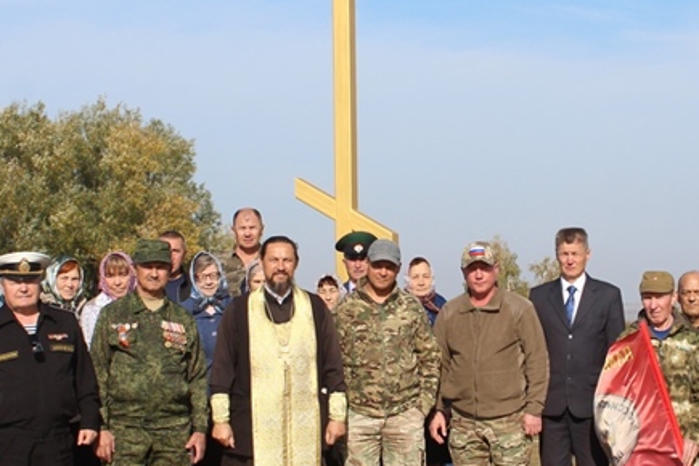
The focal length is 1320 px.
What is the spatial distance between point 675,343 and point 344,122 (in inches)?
152

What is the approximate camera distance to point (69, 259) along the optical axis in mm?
9833

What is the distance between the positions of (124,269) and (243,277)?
852mm

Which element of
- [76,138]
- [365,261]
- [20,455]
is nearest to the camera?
[20,455]

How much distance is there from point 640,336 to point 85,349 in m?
3.36

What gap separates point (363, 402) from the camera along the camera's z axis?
8.25 meters

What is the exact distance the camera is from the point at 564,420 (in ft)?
28.5

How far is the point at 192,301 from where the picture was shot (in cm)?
898

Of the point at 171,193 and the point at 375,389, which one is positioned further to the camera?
the point at 171,193

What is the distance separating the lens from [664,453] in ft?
26.1

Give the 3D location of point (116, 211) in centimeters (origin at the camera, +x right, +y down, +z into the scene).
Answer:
(-756, -71, 4327)

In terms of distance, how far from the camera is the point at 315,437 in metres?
8.15

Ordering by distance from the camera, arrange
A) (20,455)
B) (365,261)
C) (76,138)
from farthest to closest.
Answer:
(76,138) > (365,261) > (20,455)

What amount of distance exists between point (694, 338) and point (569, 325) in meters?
0.95

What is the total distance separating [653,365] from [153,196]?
38019 millimetres

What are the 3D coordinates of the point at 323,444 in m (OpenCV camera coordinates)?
(-0.16, 1.32, 8.29)

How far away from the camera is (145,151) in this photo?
4510 cm

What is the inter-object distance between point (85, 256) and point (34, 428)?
35203 mm

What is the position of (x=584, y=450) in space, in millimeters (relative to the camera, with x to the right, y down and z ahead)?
(1548, 1435, 8694)

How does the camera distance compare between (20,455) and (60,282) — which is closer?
(20,455)

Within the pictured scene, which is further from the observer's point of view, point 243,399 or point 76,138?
point 76,138

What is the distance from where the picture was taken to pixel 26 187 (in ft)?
130

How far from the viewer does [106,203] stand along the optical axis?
43.1 m
